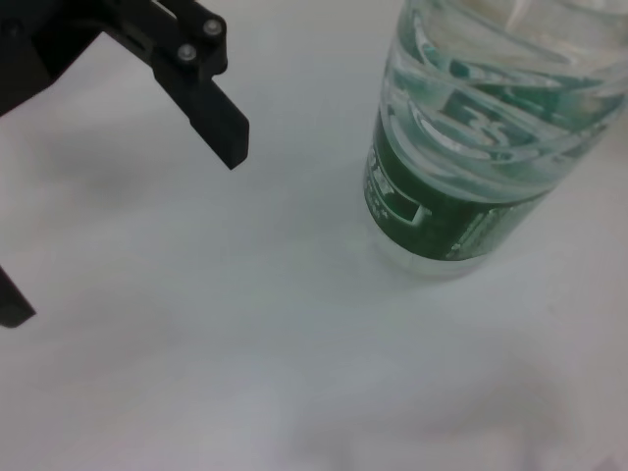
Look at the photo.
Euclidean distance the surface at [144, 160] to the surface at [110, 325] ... 7 cm
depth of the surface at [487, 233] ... 18 cm
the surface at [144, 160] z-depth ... 25 cm
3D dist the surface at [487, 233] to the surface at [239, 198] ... 11 cm
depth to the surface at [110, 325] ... 22 cm
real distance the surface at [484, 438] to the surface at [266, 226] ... 11 cm
